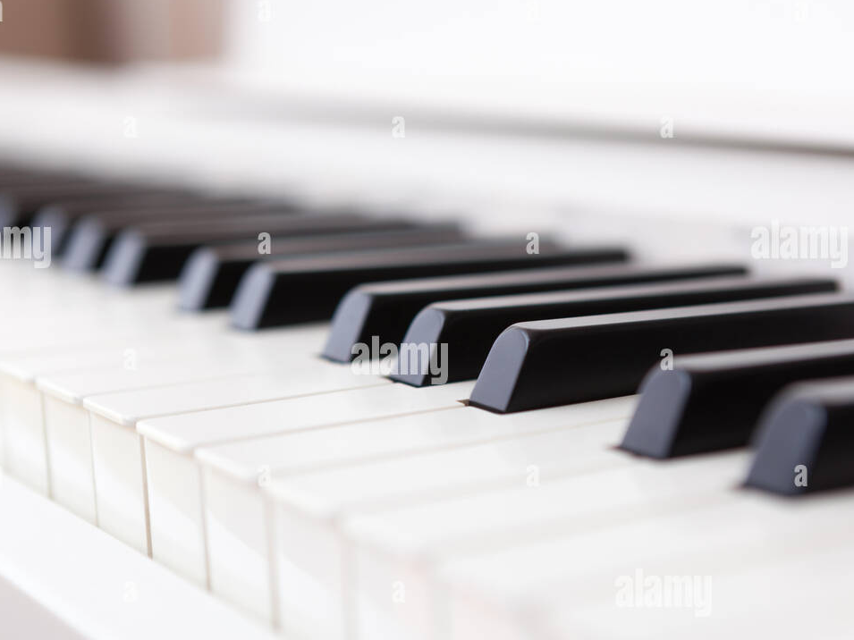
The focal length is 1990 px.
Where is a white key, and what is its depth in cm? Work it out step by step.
Position in the image: (333, 449)
Opposite edges: (208, 525), (623, 400)
Span in the image = √((623 − 208)² + (525 − 400)²) = 433 px
Physical span ≈ 6.5 cm
Distance = focal length × physical span / span in the image = 1990 × 6.5 / 433 = 29.9 cm
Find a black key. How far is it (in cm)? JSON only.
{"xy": [672, 330], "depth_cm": 33.4}
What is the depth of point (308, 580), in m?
0.279
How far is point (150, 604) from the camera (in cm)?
30.4
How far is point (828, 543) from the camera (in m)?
0.256
